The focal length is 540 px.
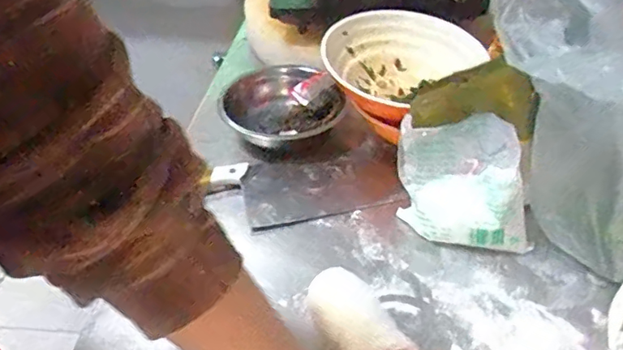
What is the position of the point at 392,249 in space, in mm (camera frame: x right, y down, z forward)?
(80, 75, 535)

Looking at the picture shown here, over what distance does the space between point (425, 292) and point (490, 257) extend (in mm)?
80

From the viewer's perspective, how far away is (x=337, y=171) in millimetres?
628

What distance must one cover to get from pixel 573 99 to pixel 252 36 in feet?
1.782

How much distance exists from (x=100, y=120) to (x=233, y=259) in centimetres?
12.0

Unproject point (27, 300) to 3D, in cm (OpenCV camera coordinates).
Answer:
(-24.1, 10.7, 45.5)

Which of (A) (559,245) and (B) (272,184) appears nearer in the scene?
(A) (559,245)

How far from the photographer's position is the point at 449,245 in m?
0.530

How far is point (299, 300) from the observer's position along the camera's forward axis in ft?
1.617

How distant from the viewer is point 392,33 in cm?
66.5

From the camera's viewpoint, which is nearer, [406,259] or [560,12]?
[560,12]

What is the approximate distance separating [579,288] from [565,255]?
0.112 feet

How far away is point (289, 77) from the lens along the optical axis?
0.720 meters

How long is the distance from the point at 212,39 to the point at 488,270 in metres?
0.989

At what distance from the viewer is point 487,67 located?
0.471 meters

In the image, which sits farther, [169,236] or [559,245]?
[559,245]

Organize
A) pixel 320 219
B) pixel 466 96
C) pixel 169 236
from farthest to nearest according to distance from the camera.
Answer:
1. pixel 320 219
2. pixel 466 96
3. pixel 169 236

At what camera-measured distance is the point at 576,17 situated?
0.424m

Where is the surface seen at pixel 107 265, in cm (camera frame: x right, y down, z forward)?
(-10.2, 4.5, 26.8)

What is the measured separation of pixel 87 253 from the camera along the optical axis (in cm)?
24.7

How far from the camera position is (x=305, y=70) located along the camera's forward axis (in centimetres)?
72.4

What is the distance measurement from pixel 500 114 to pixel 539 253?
141 mm

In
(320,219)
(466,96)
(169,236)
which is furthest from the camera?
(320,219)
